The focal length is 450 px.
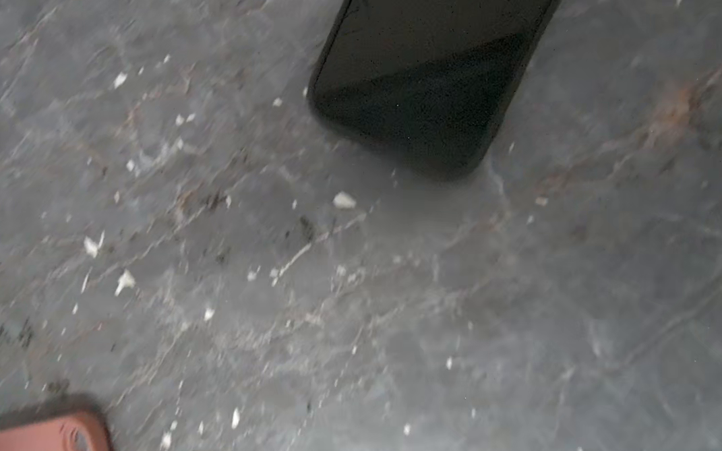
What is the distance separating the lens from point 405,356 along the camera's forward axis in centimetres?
18.3

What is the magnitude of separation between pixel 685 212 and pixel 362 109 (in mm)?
121

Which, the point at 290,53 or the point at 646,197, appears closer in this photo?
the point at 646,197

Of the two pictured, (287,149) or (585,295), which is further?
(287,149)

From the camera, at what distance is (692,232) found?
6.80 inches

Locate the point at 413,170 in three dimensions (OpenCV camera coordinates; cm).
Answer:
(2.0, -2.0, 18.5)

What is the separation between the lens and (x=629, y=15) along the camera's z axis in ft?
0.60

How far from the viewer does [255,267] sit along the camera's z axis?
7.67 inches

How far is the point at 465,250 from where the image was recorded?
0.601 ft

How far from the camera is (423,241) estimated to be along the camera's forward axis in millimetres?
186

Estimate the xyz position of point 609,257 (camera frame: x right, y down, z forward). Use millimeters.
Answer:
(90, 12, 176)

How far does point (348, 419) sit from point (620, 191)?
5.19 inches

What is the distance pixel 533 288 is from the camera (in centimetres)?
17.8

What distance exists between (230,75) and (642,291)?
0.600 ft

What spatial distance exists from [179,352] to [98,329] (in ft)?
0.15

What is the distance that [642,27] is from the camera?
18.1 centimetres

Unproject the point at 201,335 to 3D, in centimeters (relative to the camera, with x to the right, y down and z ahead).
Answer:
(-7.3, 4.7, 19.6)

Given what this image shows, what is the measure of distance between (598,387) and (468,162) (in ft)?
0.30

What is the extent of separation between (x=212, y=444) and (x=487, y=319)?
5.11 inches

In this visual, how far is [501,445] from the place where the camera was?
0.575 ft
